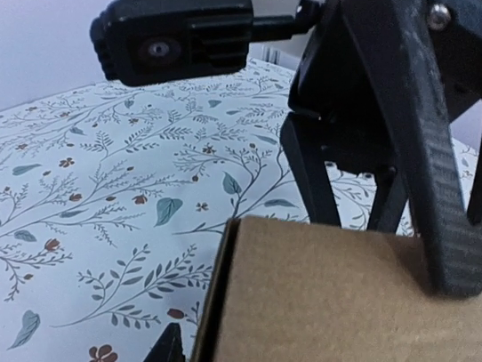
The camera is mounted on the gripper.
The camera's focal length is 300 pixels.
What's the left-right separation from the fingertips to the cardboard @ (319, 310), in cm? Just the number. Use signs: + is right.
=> +1.7
